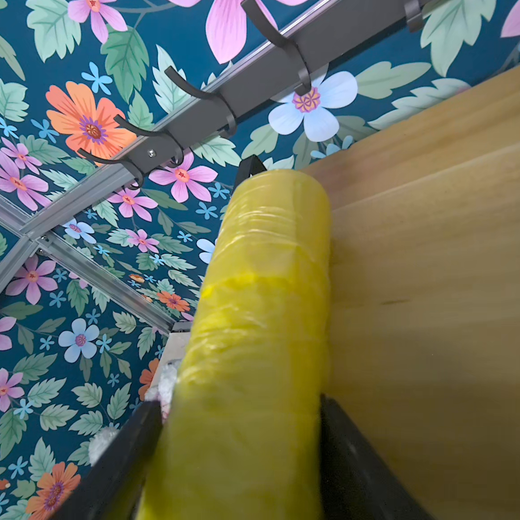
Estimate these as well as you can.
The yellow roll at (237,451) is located 29 mm from the end effector's fingertips.
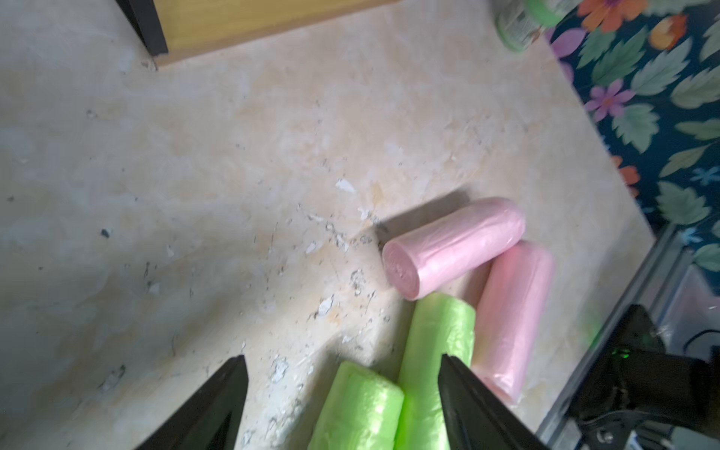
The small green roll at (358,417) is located 91 mm from the end effector's fingertips.
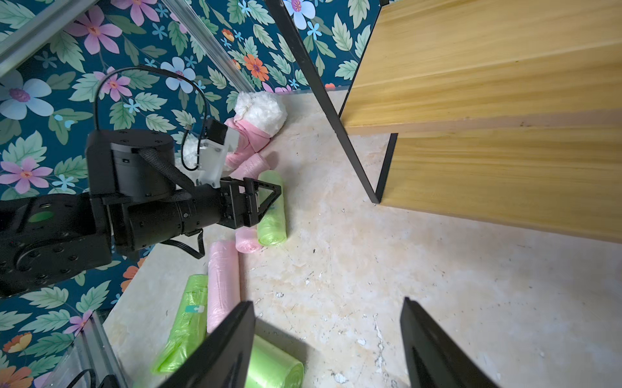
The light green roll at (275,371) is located 229 mm from the end effector's fingertips.
